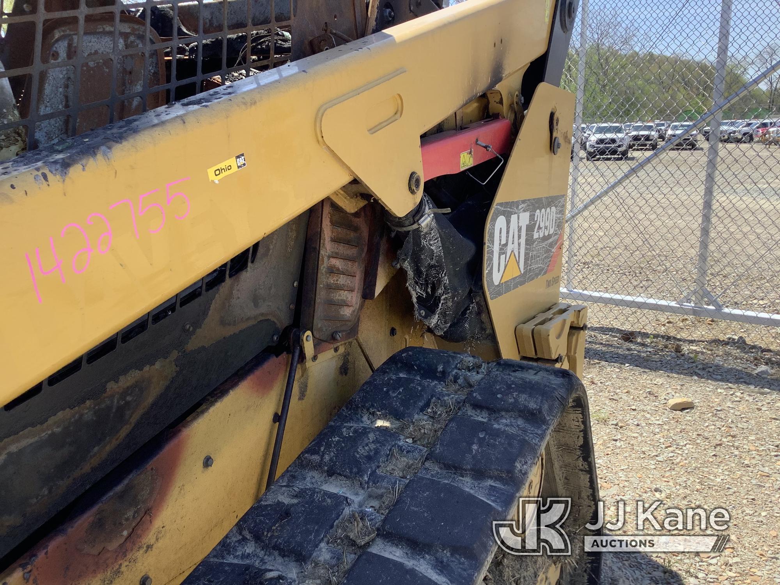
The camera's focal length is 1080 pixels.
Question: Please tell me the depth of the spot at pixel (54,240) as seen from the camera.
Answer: 1.74 meters.

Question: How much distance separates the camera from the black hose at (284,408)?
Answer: 2.46 meters.

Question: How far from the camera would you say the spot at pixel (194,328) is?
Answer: 2.28 meters.

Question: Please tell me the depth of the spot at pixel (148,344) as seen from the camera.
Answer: 2.19 meters.

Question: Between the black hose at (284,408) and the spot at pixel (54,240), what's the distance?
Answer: 0.85 meters.

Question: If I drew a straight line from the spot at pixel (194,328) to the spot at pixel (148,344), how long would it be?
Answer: 0.12 meters.

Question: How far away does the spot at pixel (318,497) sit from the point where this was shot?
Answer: 2.20 meters.

